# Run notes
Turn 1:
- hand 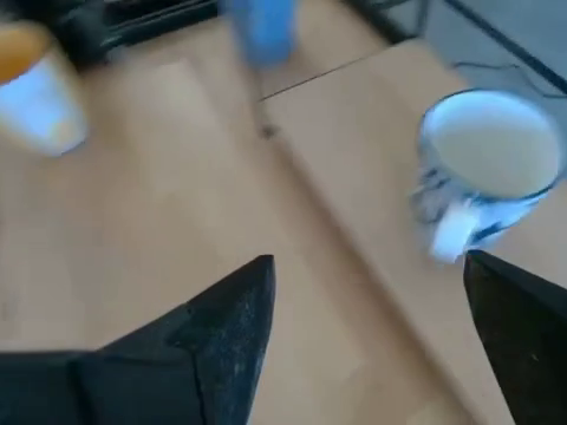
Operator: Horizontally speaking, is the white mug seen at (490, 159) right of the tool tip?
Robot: yes
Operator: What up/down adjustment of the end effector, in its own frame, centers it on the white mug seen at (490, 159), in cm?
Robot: up: 0.5 cm
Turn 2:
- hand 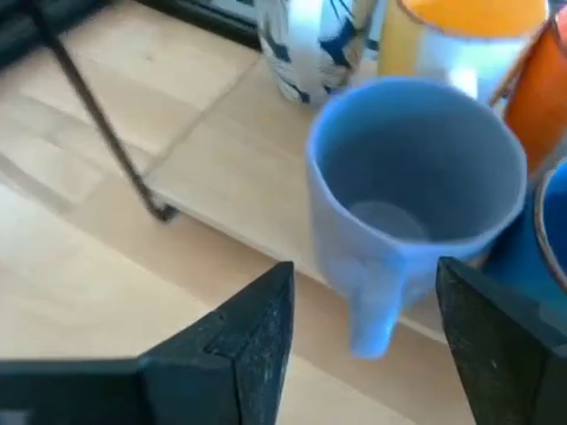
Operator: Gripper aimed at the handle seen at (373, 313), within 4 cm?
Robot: yes
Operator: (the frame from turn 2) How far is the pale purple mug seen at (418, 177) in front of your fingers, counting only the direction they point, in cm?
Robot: about 9.6 cm
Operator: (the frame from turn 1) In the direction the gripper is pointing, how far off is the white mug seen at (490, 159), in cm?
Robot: about 12.8 cm
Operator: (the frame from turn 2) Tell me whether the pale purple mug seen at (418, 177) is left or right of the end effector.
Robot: right
